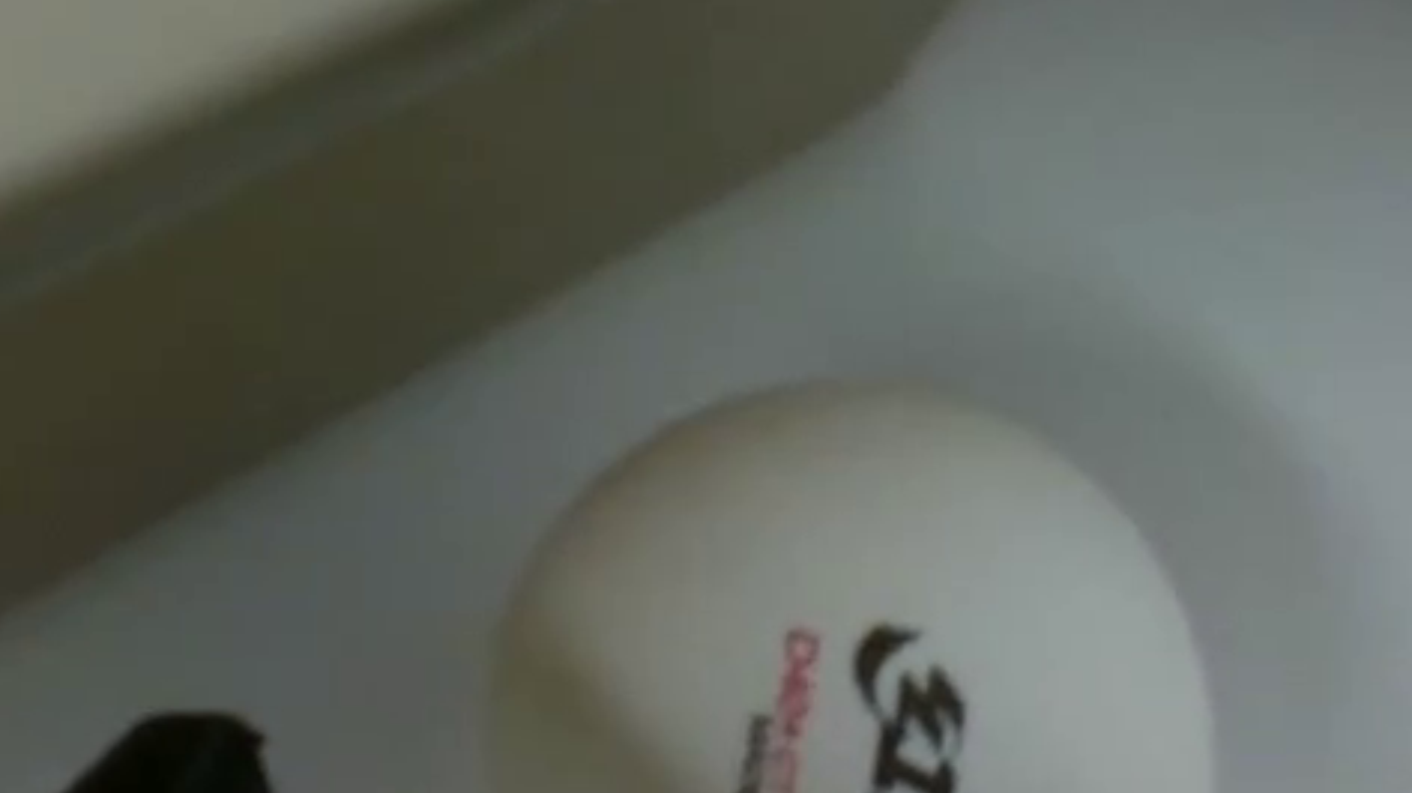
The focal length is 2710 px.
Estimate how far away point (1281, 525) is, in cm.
18.0
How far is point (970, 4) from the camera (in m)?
0.204
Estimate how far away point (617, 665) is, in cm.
13.5
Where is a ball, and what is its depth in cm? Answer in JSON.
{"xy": [851, 728], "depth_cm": 13.1}
